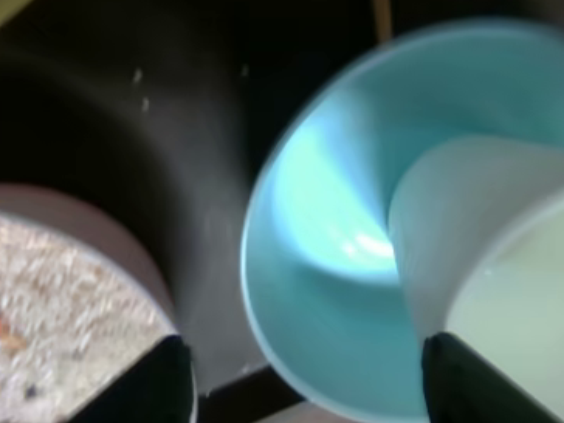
If the robot turns its camera a little to the left, does the blue bowl located at <482, 78> move toward the middle of the view? No
Viewed in portrait after a clockwise quarter-turn, does the blue bowl located at <482, 78> lie toward the top or bottom? Bottom
